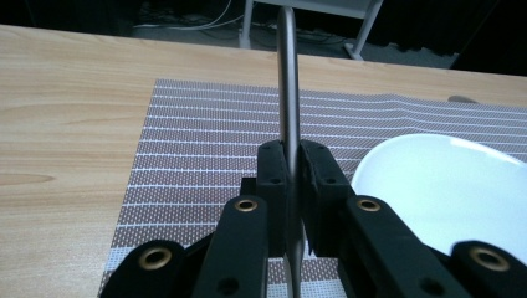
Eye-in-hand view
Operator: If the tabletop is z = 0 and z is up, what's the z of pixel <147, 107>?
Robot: 0.0 centimeters
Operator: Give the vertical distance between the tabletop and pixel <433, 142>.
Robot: 1.7 centimeters
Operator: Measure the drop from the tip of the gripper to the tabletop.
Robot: 6.1 centimeters
